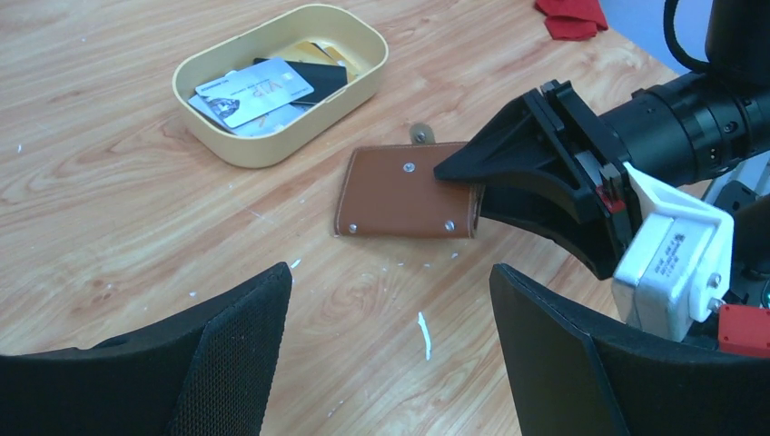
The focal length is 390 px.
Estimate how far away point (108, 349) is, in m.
0.07
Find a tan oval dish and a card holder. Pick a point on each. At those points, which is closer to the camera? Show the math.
Tan oval dish: at (319, 23), depth ≈ 38.8 cm
Card holder: at (397, 203), depth ≈ 28.9 cm
Depths: 28.9 < 38.8
Answer: card holder
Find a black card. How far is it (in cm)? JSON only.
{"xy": [324, 76], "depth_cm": 36.8}
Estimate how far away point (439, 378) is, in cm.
26.8
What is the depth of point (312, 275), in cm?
28.6
